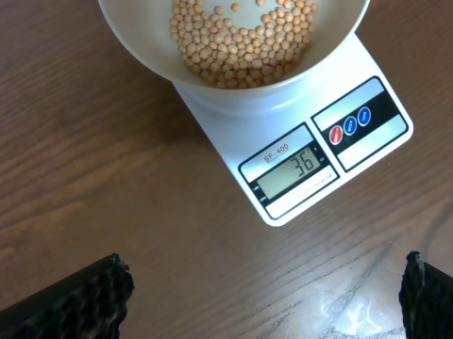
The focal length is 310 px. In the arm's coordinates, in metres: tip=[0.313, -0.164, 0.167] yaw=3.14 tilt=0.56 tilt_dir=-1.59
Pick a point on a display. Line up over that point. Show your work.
Display: at (300, 165)
Spot straight below the gripper: (265, 229)
Offset right in the picture ≈ 0.029 m
Offset up in the picture ≈ 0.055 m
Picture right, in the arm's axes = (cos(yaw), sin(yaw)) = (cos(3.14), sin(3.14)) = (-1.000, 0.002)
Picture up, in the arm's axes = (-sin(yaw), cos(yaw)) = (-0.002, -1.000)
Move = offset right * picture right + offset up * picture up = 0.029 * (-1.000, 0.002) + 0.055 * (-0.002, -1.000) = (-0.029, -0.055) m
Target = tip + move = (0.313, -0.164) + (-0.029, -0.055) = (0.284, -0.219) m
Length of the move = sqrt((-0.029)^2 + (-0.055)^2) = 0.062 m
Lined up to begin with (within 0.02 m)? 0.062 >= 0.02, so no
